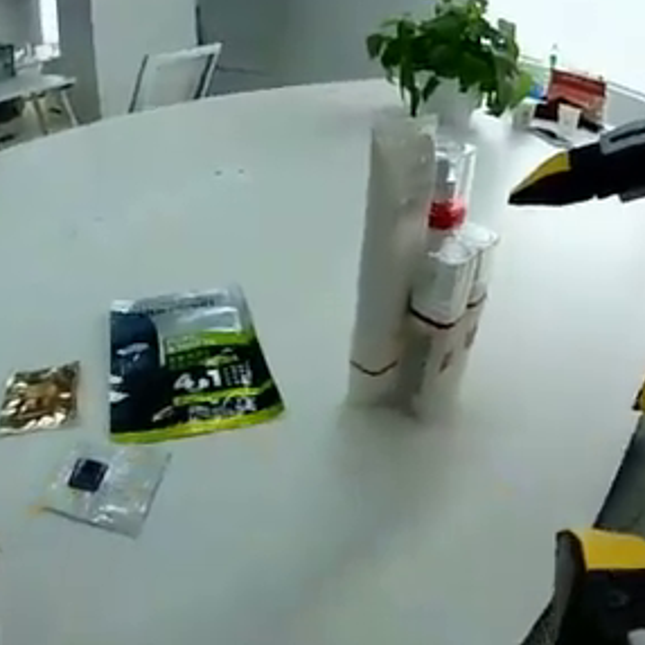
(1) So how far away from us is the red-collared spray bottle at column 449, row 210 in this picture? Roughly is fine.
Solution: 27 centimeters
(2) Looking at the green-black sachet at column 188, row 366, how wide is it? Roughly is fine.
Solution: 12 centimeters
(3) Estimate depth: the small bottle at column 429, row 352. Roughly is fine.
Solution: 27 centimeters
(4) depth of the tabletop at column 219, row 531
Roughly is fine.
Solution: 24 centimeters
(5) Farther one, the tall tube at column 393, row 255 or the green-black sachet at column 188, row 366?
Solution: the green-black sachet
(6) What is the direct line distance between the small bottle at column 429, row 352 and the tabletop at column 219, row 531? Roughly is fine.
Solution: 16 centimeters
